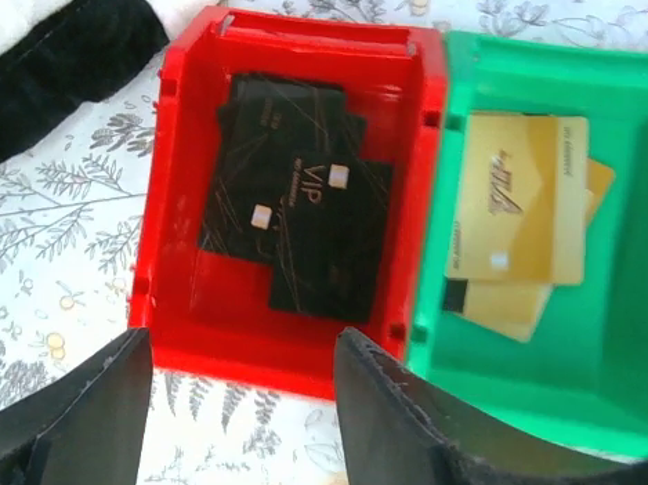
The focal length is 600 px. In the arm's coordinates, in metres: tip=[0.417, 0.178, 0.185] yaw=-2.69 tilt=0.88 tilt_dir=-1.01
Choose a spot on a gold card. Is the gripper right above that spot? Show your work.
Gold card: at (516, 243)
Where the gripper would land: (285, 301)
Gap right in the picture ≈ 0.119 m
Gap up in the picture ≈ 0.029 m
Picture right, in the arm's axes = (cos(yaw), sin(yaw)) = (cos(-2.69), sin(-2.69)) = (-0.900, -0.436)
Picture up, in the arm's axes = (-sin(yaw), cos(yaw)) = (0.436, -0.900)
Move = gap right * picture right + gap up * picture up = 0.119 * (-0.900, -0.436) + 0.029 * (0.436, -0.900) = (-0.094, -0.078) m
New position = tip + move = (0.417, 0.178) + (-0.094, -0.078) = (0.323, 0.100) m
Length of the move = sqrt((-0.094)^2 + (-0.078)^2) = 0.122 m
Lined up (within 0.02 m)? 0.122 >= 0.02, so no
